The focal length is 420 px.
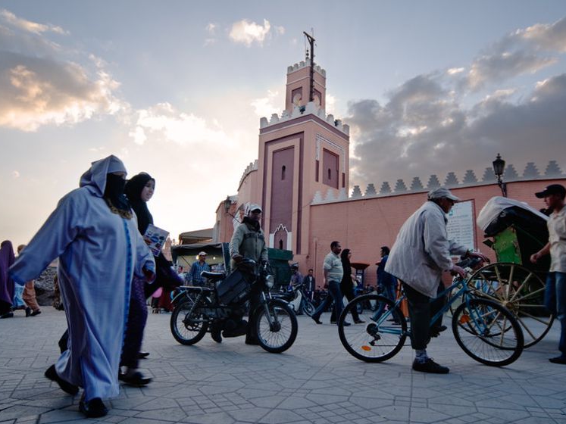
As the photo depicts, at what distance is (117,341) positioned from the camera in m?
2.74

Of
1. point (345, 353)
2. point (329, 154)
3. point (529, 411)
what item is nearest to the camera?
point (529, 411)

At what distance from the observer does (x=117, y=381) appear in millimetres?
2621

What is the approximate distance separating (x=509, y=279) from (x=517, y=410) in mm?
3033

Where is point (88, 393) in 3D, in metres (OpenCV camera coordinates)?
(-1.09, 1.02, 2.43)

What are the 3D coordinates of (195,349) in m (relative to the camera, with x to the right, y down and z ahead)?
(-1.05, 1.65, 5.07)

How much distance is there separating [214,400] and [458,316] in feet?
7.91

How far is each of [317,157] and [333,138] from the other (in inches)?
84.9

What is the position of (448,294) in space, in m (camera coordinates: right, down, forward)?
(1.66, 0.83, 4.07)

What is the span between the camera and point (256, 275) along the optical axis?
528 centimetres

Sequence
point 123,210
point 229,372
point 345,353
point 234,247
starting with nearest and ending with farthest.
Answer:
point 123,210
point 229,372
point 345,353
point 234,247

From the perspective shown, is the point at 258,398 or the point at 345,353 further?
the point at 345,353

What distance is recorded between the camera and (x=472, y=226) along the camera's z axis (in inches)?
626

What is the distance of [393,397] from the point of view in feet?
9.01

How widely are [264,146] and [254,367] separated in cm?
2264

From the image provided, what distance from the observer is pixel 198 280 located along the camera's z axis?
12223 millimetres

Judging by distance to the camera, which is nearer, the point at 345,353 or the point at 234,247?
the point at 345,353

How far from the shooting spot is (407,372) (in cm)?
362

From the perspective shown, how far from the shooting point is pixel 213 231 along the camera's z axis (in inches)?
1485

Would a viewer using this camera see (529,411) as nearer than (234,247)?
Yes

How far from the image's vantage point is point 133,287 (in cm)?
329

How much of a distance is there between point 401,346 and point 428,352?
3.26 feet

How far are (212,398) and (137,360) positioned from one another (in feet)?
2.75
